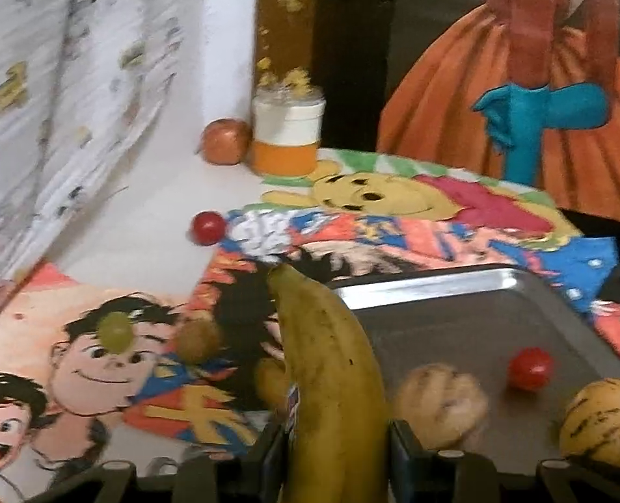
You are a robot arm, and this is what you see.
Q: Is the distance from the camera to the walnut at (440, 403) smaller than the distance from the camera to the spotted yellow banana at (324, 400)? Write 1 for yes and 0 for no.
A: 0
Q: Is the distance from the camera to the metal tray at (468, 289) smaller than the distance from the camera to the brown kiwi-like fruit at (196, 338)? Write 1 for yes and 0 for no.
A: 0
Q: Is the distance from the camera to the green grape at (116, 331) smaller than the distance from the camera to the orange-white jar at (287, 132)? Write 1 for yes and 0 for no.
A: 1
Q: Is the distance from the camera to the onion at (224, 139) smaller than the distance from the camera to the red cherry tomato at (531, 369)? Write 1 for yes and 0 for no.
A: 0
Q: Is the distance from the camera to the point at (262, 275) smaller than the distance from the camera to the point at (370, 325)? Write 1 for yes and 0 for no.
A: 0
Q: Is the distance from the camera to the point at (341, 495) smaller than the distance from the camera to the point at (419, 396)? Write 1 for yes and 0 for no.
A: 1
